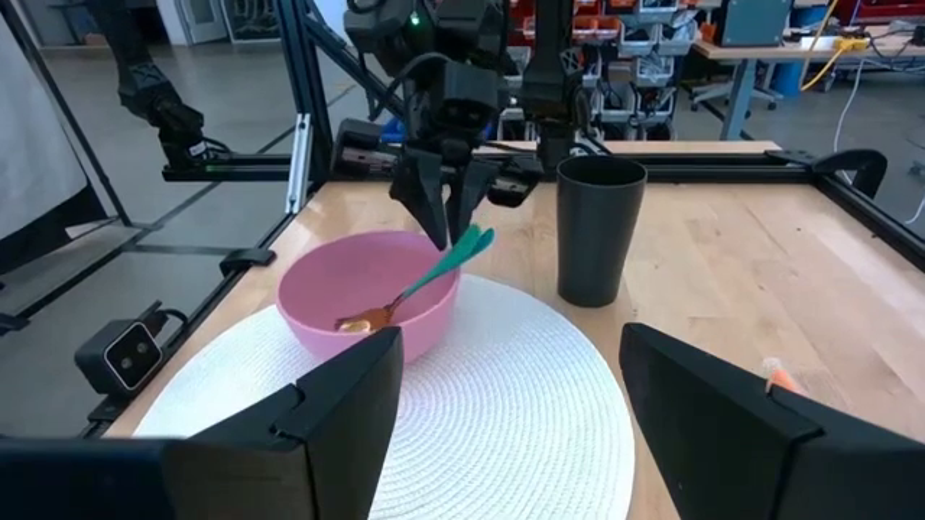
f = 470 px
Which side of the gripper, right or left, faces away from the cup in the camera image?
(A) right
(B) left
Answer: B
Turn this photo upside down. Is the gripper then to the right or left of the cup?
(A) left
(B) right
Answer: B
